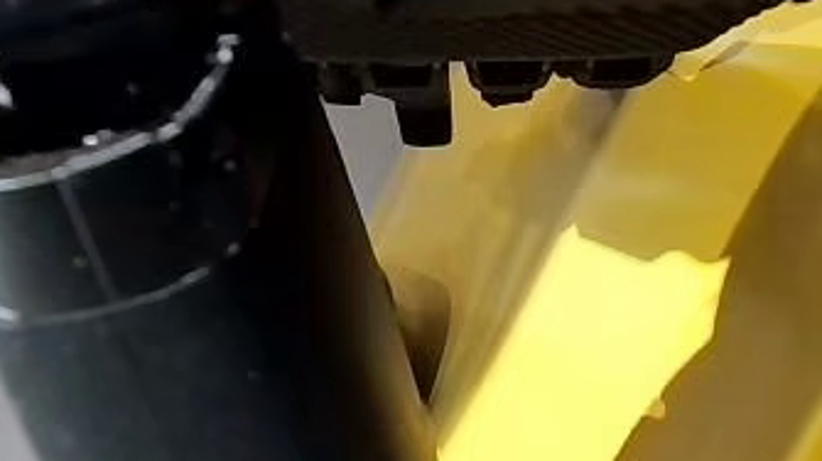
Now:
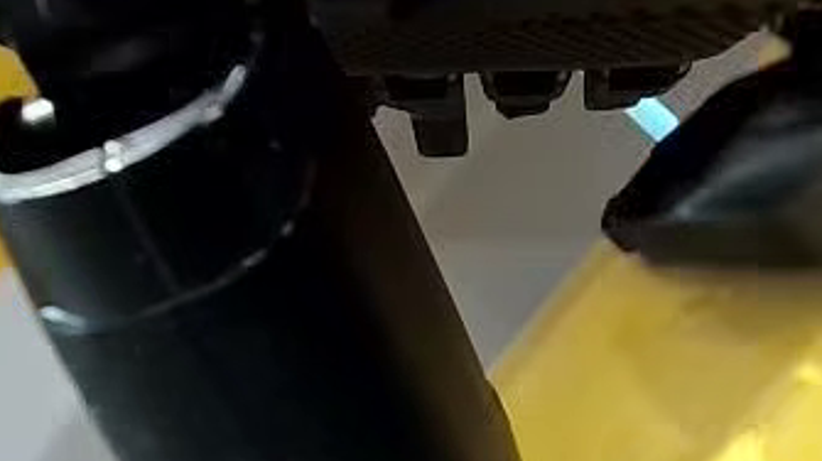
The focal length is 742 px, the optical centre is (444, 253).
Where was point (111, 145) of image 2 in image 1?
moved
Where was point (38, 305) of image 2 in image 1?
on the gripper
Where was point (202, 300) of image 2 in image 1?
on the gripper
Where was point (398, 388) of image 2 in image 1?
on the gripper
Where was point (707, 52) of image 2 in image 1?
on the gripper
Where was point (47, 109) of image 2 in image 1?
on the gripper
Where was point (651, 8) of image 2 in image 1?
on the gripper
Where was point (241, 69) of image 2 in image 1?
on the gripper
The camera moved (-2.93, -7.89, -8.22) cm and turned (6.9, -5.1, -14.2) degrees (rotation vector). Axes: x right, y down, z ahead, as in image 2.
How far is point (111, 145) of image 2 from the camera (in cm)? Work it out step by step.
Same point in image 1: it moved, so can't triangulate
Estimated depth ≈ 5.2 cm
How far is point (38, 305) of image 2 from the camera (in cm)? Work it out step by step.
Same point in image 1: it moves with the camera, so can't triangulate
Estimated depth ≈ 5.6 cm
